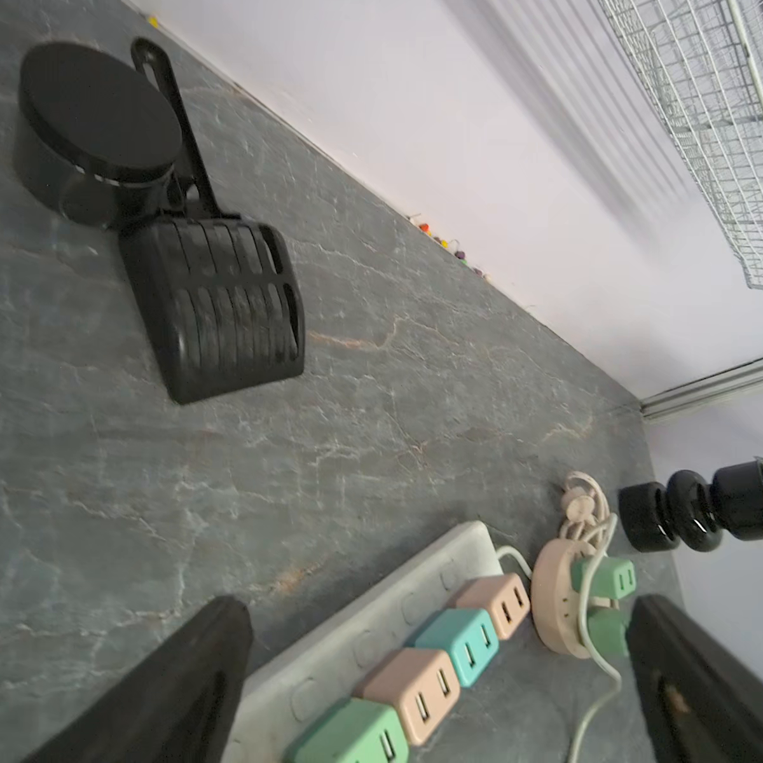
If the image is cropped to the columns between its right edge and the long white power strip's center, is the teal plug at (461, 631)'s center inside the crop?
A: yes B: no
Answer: A: yes
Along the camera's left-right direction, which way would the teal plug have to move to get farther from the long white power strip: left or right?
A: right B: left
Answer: A: right
